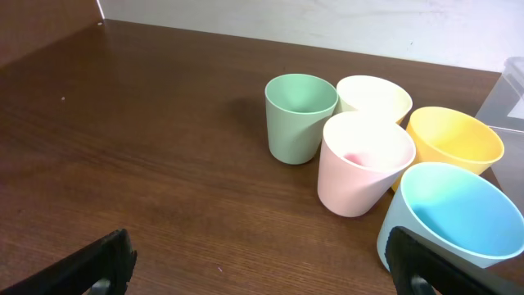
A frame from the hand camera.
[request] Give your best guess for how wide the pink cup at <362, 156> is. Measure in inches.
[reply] About 3.8 in.
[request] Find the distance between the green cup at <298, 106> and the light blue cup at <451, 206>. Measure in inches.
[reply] Estimated: 7.2 in.
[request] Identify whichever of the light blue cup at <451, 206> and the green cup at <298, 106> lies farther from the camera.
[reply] The green cup lies farther out.
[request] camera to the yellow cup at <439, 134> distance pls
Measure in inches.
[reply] 10.8 in or so.
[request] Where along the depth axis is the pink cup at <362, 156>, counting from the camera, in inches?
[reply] The camera is 10.9 in from the pink cup at <362, 156>.
